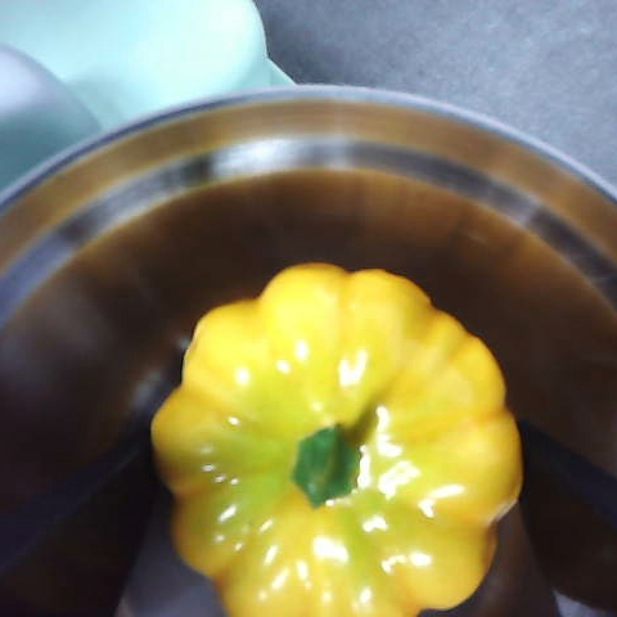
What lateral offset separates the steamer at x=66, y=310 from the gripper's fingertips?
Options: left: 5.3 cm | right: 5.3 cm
left: 5.3 cm

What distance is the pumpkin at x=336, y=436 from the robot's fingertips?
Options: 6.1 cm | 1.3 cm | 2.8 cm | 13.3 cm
2.8 cm

